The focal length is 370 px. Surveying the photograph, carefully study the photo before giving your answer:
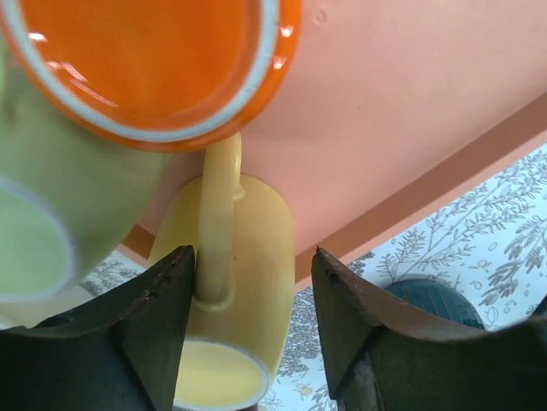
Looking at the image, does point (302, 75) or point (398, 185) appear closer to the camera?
point (302, 75)

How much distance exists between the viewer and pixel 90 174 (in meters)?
0.118

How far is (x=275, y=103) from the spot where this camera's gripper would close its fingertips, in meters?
0.086

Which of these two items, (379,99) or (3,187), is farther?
(379,99)

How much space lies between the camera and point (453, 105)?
19.2 cm

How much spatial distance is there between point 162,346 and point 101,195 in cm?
5.5

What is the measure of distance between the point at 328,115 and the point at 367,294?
123 mm

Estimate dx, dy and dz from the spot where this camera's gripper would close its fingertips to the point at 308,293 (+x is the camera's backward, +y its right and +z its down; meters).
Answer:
(-0.145, 0.037, 0.049)

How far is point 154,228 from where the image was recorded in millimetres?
238

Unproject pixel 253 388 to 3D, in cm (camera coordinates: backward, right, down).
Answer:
(-14.5, -0.8, 7.3)

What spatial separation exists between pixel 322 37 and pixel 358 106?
0.129 feet

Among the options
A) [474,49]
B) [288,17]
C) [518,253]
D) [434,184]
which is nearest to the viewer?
[288,17]

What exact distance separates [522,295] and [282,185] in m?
0.222

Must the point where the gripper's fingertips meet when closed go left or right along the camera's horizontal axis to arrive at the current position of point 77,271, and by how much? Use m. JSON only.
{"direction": "left", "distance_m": 0.058}

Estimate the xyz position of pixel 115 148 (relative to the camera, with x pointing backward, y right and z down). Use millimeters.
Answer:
(-129, -56, -20)

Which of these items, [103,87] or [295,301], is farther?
[295,301]

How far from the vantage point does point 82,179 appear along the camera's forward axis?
115 mm

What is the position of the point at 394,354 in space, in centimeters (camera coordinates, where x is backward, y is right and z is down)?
(-6.1, 2.0, 2.5)

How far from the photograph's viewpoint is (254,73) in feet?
0.327

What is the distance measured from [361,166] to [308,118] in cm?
4.3

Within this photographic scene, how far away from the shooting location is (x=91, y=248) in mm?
120

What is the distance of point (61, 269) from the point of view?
11.9cm

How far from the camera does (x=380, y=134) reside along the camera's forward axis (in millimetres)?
201

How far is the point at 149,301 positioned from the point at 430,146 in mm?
173

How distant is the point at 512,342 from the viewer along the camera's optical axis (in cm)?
3.9

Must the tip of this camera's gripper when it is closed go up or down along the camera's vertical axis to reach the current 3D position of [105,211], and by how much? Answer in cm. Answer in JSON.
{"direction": "up", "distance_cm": 1.8}

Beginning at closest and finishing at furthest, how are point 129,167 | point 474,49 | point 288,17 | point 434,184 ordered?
point 288,17 < point 129,167 < point 474,49 < point 434,184
